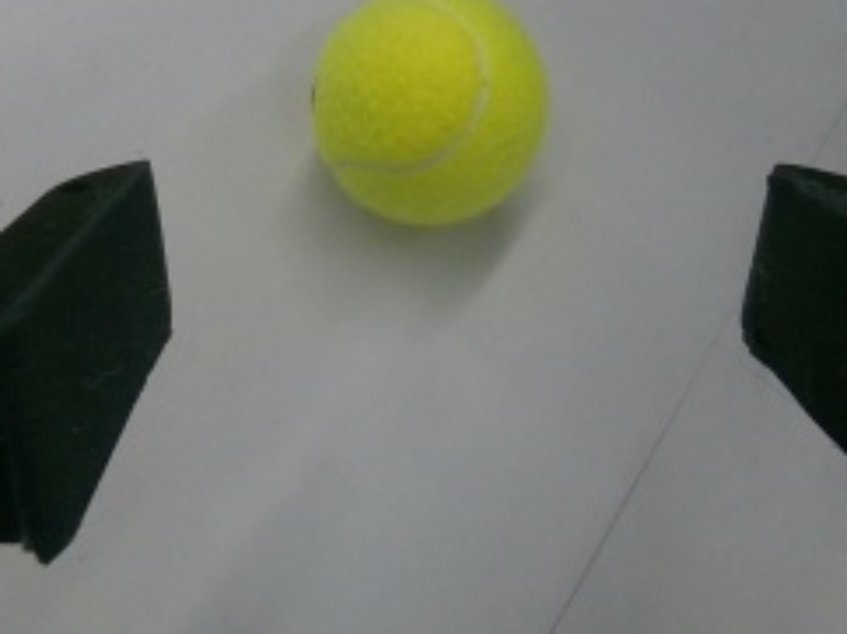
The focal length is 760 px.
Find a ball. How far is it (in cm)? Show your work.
Pixel: (428, 103)
Edge pixels: (313, 105), (547, 105)
Apparent size = 547 - 313 = 234 px
Physical size ≈ 6.3 cm
Distance from the camera = focal length * physical size / apparent size = 760 * 6.3 / 234 = 20.5 cm
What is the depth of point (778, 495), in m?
0.219
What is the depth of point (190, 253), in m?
0.218
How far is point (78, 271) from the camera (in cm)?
8.1
